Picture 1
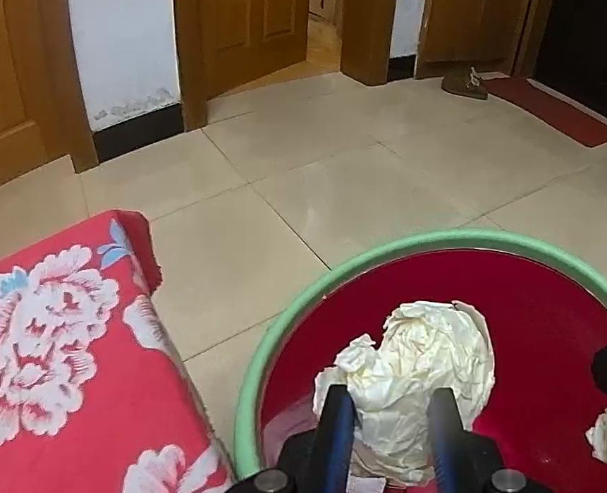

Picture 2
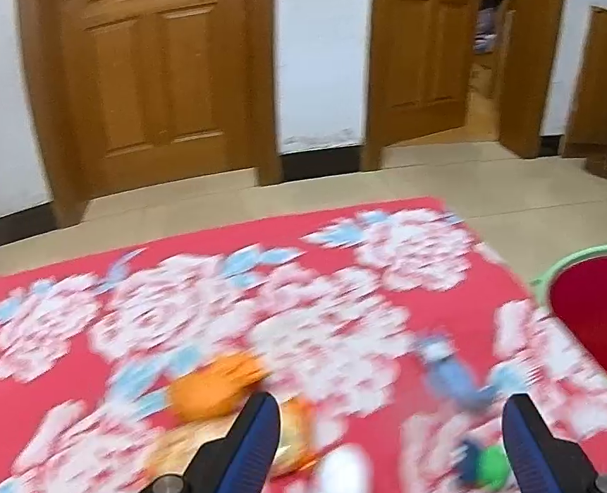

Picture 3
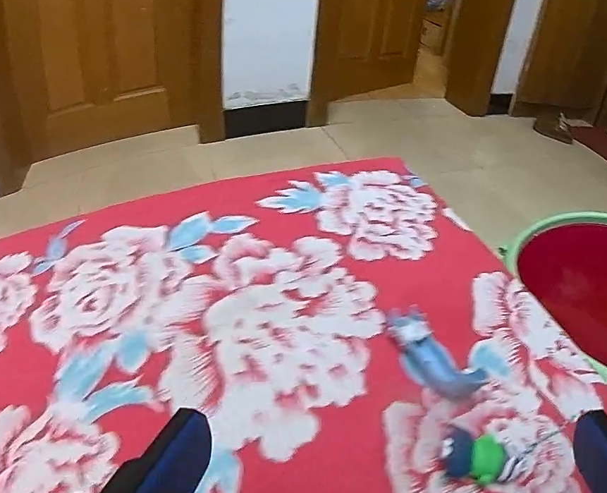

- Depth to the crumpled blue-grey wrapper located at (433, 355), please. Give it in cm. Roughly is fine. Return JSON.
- {"answer_cm": 25}
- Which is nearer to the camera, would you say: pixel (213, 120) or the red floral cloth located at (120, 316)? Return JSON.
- {"answer": "red floral cloth located at (120, 316)"}
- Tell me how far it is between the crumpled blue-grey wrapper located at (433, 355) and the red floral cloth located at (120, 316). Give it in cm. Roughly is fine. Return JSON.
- {"answer_cm": 21}
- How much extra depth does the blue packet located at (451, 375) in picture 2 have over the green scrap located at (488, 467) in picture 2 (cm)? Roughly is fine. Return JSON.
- {"answer_cm": 7}
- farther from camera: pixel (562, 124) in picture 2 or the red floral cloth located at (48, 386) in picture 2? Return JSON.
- {"answer": "pixel (562, 124) in picture 2"}
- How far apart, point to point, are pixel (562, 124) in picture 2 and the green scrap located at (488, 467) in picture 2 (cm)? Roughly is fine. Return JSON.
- {"answer_cm": 231}
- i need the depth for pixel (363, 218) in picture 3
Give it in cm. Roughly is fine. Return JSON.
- {"answer_cm": 37}
